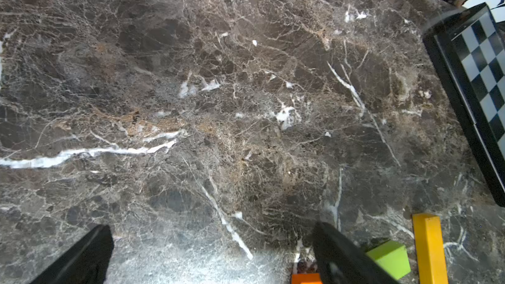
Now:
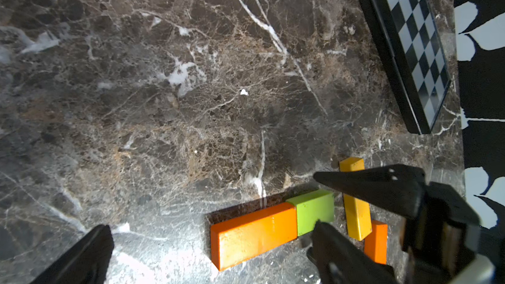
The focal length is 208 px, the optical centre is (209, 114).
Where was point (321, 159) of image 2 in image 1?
[393, 206]
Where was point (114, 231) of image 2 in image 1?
[233, 215]
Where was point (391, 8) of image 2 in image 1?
[471, 79]
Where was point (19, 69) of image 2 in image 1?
[199, 99]
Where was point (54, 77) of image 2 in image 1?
[214, 106]
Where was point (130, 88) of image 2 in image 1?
[253, 119]
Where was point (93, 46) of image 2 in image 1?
[236, 90]
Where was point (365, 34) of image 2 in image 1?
[442, 99]
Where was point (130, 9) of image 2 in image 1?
[258, 68]
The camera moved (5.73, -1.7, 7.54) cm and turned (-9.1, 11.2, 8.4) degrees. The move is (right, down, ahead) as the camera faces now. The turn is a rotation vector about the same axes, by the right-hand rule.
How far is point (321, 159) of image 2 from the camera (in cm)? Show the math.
In image 1: (393, 206)
Lens distortion: small, but non-square pixels can throw off triangulation
Estimated depth: about 24.8 cm
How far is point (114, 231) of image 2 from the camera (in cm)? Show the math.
In image 1: (233, 215)
Lens distortion: small, but non-square pixels can throw off triangulation
Estimated depth: about 14.2 cm
